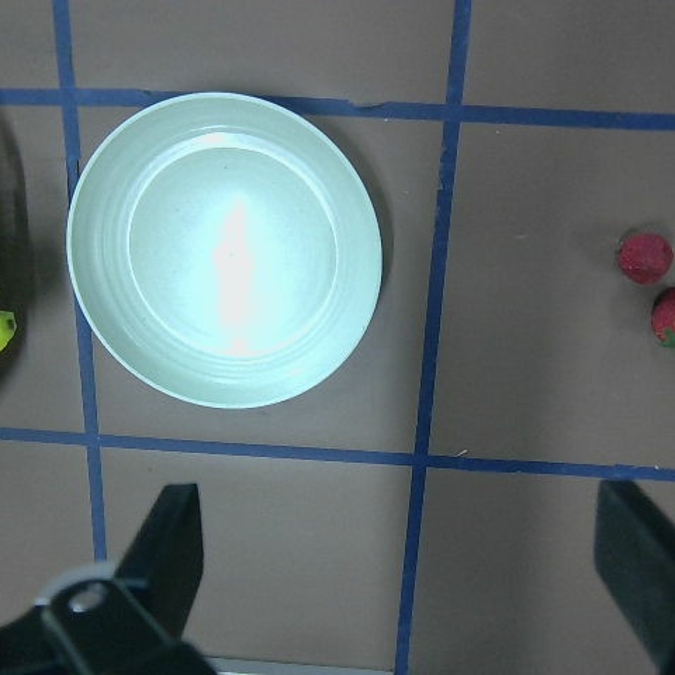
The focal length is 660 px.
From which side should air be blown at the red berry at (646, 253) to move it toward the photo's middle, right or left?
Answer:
right
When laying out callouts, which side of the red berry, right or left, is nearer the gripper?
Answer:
left
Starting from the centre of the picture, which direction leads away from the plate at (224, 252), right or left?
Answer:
right
